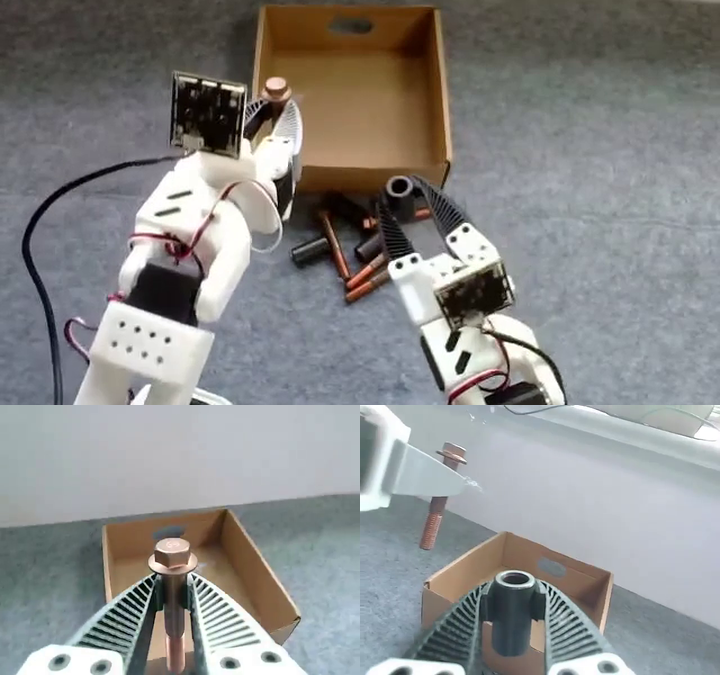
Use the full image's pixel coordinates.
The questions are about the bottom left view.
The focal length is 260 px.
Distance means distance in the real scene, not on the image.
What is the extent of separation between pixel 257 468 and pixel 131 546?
0.879ft

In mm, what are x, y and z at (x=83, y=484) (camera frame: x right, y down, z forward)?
(-142, -79, 394)

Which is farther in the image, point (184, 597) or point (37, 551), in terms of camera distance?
point (37, 551)

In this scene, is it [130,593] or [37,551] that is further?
[37,551]

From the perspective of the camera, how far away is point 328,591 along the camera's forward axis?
0.359m

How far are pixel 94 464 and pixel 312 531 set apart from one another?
14.88 inches

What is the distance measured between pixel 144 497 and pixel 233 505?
169 mm

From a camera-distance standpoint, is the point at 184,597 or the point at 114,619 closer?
the point at 114,619

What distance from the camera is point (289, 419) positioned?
16.07 inches

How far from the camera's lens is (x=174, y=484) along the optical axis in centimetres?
43.7

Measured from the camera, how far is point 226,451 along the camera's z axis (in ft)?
1.377

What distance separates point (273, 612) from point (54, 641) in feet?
0.782

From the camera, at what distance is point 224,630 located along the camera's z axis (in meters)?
0.085

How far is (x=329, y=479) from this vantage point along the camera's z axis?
1.703 feet

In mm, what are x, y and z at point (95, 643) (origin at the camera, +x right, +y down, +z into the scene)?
(-25, 33, 80)

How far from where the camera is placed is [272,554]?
15.67 inches

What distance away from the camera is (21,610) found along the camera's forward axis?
0.296 metres
